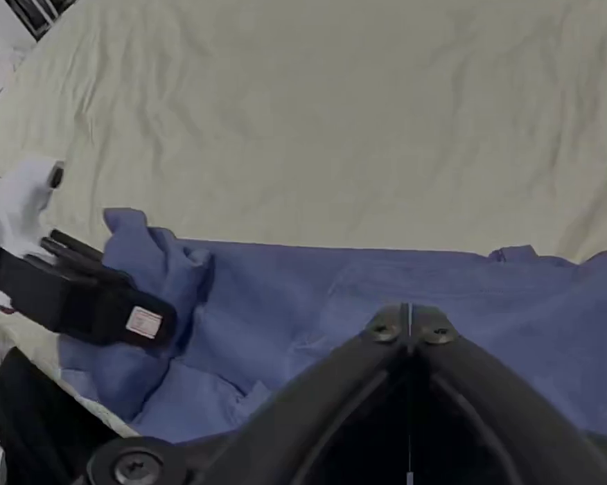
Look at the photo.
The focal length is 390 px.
1. how far the spot at pixel <551, 343> from the spot at pixel <342, 379>
Use centimeters.
As the crow flies, the spot at pixel <551, 343> to the spot at pixel <342, 379> is 12.2 cm.
2. From where this photo was taken, how far away is the spot at pixel <78, 143>, in centimeters?
The spot at pixel <78, 143> appears at a camera distance of 51.8 cm.
3. From where the camera stands, is the spot at pixel <196, 283> or the spot at pixel <320, 99> closer?
Comparing the spot at pixel <196, 283> with the spot at pixel <320, 99>, the nearer to the camera is the spot at pixel <196, 283>.
